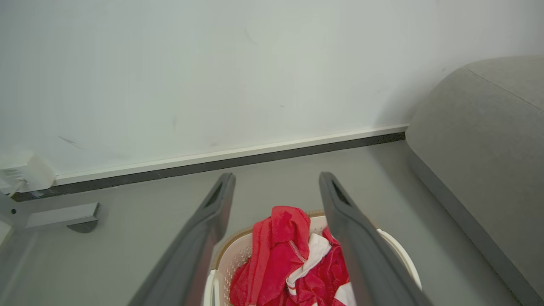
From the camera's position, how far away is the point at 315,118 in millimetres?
622

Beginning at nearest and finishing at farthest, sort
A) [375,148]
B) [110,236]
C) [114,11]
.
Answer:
[114,11] → [110,236] → [375,148]

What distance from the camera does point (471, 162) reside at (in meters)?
0.42

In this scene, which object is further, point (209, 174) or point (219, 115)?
point (209, 174)

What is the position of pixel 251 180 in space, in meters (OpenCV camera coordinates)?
(-0.064, 0.057, 0.644)

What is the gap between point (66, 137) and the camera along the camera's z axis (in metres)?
0.50

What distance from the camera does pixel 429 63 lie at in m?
0.56

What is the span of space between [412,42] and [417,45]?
2.0cm

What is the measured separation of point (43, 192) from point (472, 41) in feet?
4.22

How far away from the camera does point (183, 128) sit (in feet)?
1.81

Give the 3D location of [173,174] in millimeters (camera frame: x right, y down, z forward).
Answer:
(-310, 37, 650)

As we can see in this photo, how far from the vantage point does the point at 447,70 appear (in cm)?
58.9

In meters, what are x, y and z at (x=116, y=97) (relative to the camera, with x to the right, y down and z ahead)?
(-0.354, -0.147, 0.461)

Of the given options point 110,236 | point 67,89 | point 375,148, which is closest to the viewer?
point 67,89

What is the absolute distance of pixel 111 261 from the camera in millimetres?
480

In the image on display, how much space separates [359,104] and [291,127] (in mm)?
215

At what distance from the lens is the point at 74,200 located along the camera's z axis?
1.942ft

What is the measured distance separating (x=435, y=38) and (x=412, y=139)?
264mm

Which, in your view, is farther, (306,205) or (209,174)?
(209,174)

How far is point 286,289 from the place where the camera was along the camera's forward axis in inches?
13.63

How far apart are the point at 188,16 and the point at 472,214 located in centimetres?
71.2

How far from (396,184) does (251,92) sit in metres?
0.50

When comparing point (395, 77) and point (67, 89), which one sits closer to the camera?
point (67, 89)
